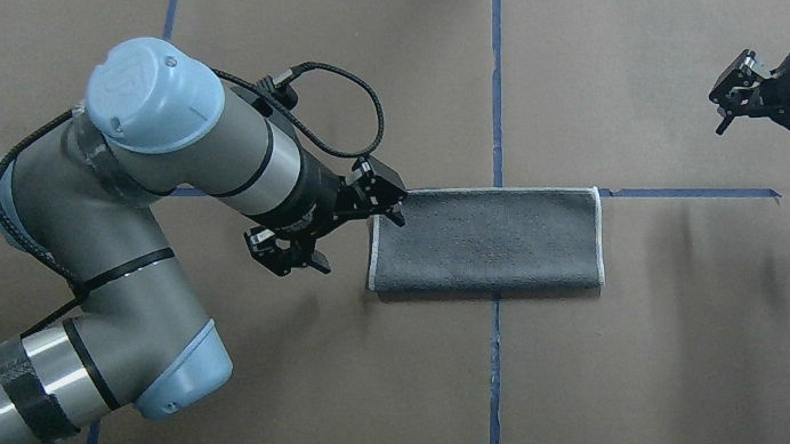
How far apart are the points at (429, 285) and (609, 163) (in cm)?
25.0
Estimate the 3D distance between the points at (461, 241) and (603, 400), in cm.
22.7
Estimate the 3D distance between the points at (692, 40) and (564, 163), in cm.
23.7
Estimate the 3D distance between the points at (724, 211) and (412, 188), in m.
0.348
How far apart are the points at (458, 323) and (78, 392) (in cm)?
38.1
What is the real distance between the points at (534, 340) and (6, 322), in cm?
55.4
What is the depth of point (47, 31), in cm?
97.2
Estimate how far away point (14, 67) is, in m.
0.948
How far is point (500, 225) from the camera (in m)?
0.874
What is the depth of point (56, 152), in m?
0.553
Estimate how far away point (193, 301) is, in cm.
60.1
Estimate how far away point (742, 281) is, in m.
0.862
